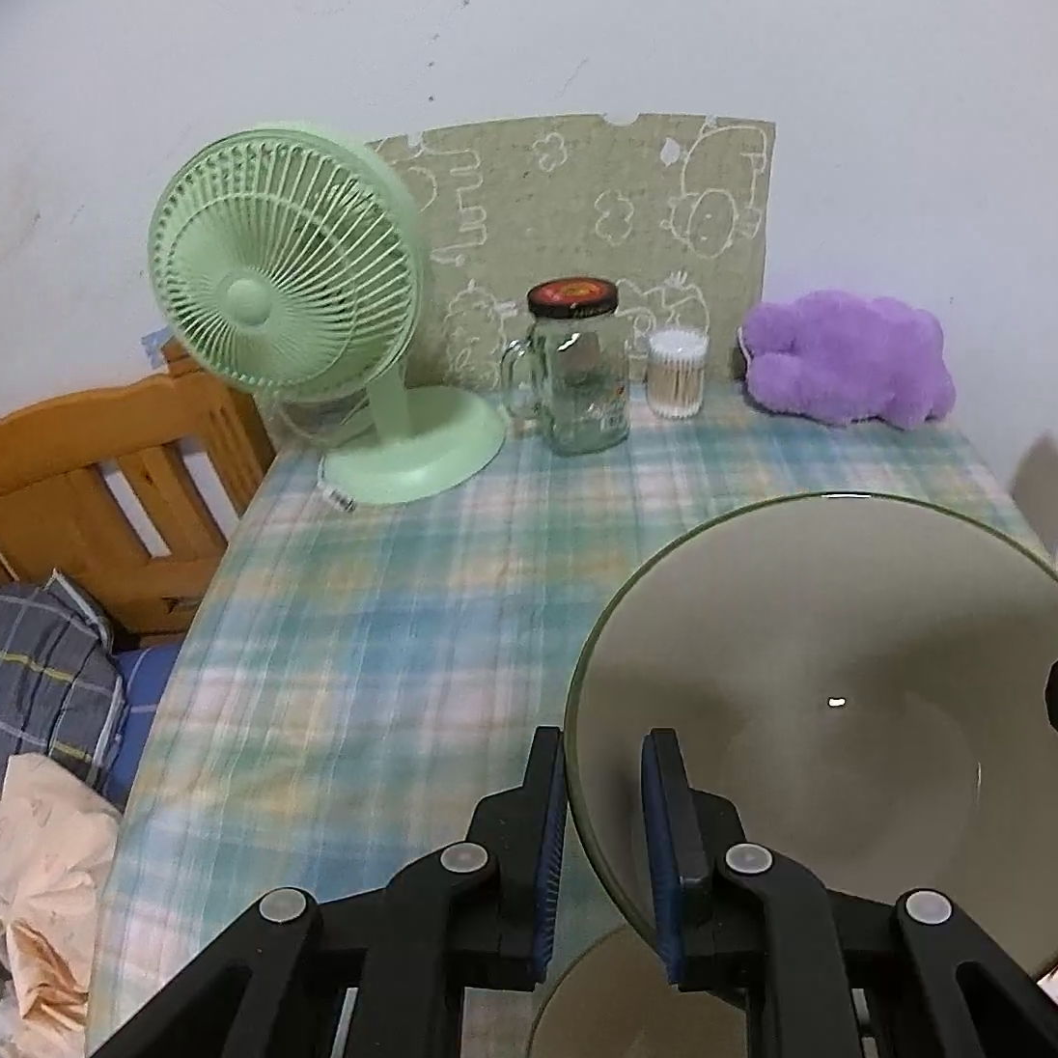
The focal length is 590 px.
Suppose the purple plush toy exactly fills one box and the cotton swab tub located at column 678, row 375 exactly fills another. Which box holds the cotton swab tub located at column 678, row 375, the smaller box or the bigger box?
the smaller box
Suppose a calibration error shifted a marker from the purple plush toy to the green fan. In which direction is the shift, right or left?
left
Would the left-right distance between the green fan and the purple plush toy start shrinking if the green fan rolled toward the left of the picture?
no
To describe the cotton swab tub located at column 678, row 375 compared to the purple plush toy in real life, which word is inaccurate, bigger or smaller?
bigger
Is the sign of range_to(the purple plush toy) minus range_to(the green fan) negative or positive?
positive
